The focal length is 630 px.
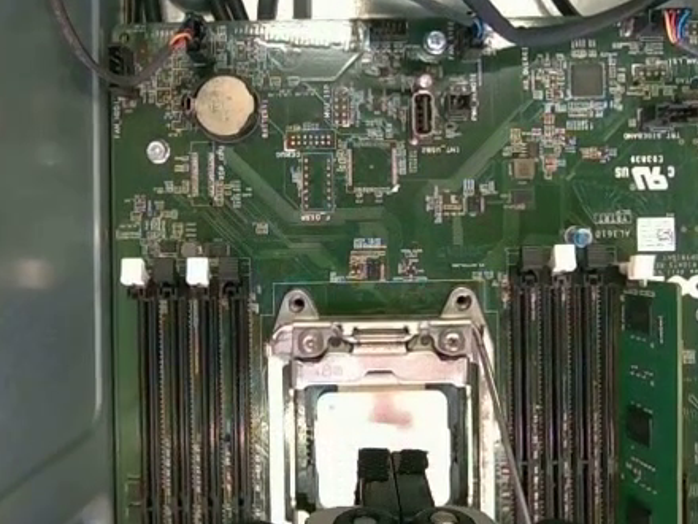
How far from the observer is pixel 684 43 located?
0.629 feet

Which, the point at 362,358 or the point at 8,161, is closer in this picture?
the point at 8,161

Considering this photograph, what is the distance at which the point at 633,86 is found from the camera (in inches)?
8.23

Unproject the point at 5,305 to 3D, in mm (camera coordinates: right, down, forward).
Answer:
(-85, 11, 156)

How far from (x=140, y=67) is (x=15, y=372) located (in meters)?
0.108

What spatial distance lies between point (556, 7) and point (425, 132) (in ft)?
0.242

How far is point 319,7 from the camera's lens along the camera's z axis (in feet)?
0.734

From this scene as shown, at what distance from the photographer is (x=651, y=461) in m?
0.190

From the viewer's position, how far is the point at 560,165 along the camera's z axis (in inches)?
8.28

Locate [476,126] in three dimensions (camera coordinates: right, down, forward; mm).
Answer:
(43, -46, 210)

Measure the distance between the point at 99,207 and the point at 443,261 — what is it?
11.6 centimetres

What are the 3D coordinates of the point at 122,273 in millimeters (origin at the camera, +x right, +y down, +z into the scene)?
(-70, 4, 196)

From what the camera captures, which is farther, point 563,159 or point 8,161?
point 563,159

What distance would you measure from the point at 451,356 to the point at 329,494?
60 mm

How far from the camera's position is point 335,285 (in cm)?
21.3

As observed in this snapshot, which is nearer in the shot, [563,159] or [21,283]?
[21,283]

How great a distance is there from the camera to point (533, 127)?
210 millimetres

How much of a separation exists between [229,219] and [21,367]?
0.255 ft

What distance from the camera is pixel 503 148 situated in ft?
0.691

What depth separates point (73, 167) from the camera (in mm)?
193

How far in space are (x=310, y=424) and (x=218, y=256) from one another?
0.209 ft
